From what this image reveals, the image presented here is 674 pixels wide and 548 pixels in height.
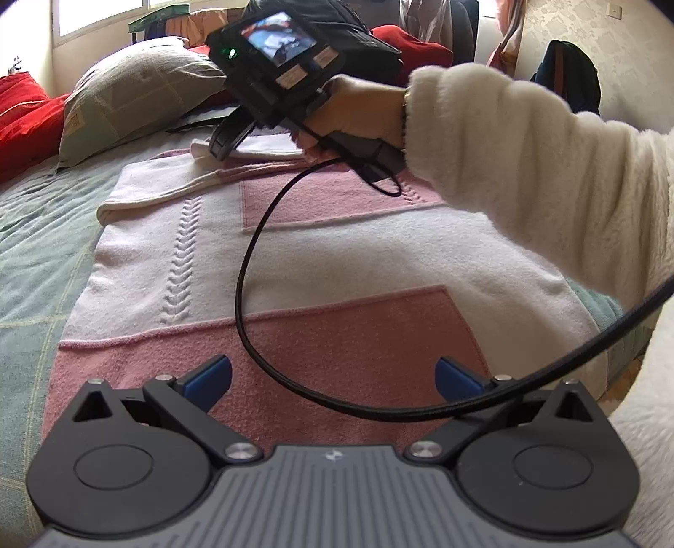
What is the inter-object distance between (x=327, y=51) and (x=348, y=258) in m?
0.180

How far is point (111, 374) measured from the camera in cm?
15.7

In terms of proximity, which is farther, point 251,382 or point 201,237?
point 201,237

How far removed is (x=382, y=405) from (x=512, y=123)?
19.9 centimetres

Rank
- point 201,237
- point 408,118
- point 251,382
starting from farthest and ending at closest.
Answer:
point 201,237, point 408,118, point 251,382

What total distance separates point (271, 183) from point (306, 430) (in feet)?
0.848

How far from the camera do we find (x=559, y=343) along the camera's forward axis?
0.656 ft

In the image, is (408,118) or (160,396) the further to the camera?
(408,118)

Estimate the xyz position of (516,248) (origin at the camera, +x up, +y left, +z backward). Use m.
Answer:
(0.036, -0.180, -0.272)

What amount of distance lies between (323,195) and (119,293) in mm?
214

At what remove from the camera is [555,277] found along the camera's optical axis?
251mm

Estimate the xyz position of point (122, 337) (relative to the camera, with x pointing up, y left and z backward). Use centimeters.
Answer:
(-3.6, 14.3, -17.6)

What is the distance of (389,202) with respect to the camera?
307 millimetres

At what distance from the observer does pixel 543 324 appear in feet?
0.696

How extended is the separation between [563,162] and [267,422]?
0.799 ft

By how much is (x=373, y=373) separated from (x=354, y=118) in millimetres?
188

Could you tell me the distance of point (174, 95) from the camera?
0.511 metres

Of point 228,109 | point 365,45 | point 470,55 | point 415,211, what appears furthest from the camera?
point 470,55

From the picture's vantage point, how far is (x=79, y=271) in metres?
0.229

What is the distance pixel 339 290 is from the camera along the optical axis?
0.724ft

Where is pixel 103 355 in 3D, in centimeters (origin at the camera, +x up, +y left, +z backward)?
(-4.8, 15.5, -16.5)

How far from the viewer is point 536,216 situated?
184mm

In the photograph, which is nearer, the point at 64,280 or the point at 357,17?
the point at 64,280
